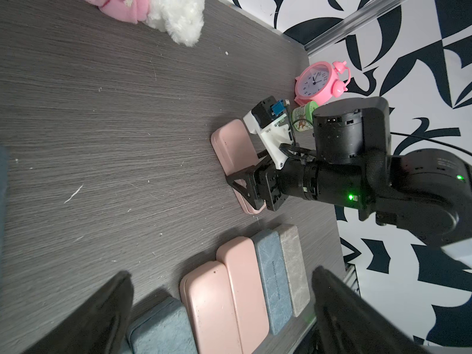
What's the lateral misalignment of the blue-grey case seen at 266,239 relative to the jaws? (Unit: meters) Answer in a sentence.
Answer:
To be in line with the blue-grey case seen at 266,239, the fingertips should slide 0.09 meters right.
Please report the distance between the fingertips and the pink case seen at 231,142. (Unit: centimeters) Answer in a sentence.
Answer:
The pink case seen at 231,142 lies roughly 27 centimeters from the fingertips.
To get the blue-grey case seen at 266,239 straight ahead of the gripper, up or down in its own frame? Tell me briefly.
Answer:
You'd move down.
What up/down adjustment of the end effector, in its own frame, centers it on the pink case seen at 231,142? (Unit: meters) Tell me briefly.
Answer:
Move the gripper 0.03 meters down.
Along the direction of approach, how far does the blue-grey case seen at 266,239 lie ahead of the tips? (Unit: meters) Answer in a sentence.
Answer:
The axial distance from the jaws to the blue-grey case seen at 266,239 is 0.21 meters.
